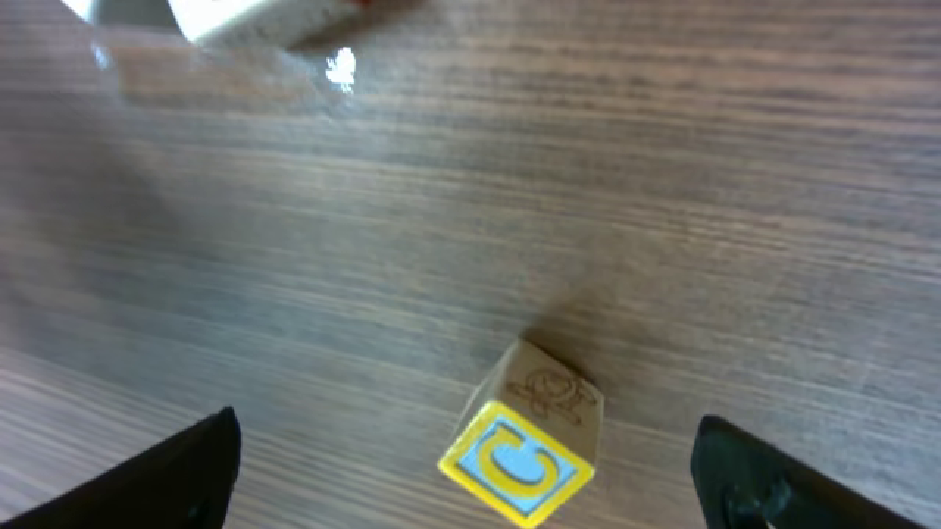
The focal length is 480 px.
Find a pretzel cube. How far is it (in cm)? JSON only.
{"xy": [521, 456], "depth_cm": 11.1}
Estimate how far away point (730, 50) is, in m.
0.10
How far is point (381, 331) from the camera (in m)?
0.15
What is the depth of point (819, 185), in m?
0.10
